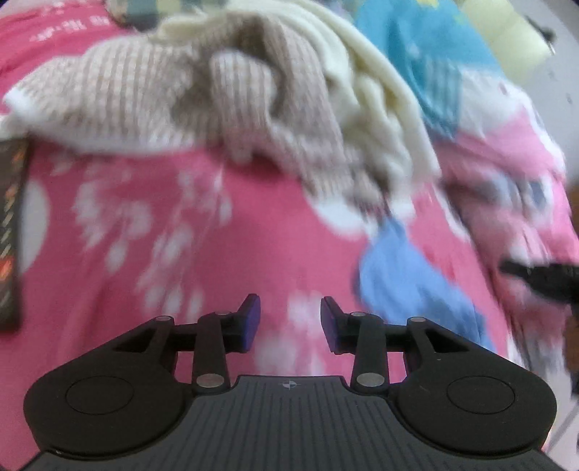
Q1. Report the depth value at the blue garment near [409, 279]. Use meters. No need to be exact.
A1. around 0.31 m

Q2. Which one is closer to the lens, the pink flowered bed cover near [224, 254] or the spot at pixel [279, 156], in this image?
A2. the pink flowered bed cover near [224, 254]

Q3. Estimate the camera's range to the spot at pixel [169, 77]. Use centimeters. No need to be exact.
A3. around 19 cm

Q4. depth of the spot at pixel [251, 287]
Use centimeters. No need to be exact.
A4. around 20 cm

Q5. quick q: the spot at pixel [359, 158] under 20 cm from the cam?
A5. nope

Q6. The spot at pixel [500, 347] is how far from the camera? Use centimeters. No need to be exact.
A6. around 39 cm

